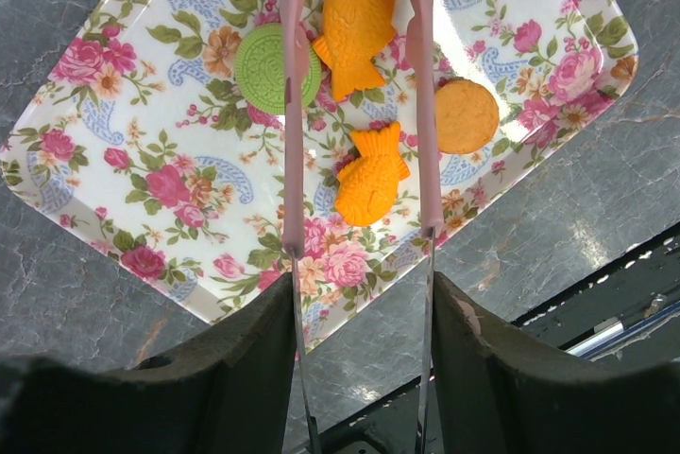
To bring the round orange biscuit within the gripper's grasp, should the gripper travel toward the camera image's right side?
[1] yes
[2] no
1
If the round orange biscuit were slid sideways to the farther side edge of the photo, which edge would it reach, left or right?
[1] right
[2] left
2
